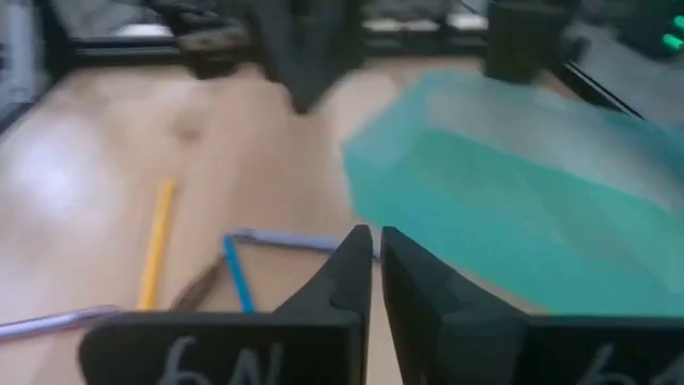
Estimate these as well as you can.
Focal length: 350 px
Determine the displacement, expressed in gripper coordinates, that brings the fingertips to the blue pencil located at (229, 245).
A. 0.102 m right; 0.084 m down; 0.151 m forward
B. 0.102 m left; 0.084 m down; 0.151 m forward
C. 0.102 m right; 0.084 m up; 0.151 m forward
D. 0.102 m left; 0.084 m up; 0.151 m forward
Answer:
B
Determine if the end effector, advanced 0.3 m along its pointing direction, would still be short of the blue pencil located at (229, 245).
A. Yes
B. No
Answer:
B
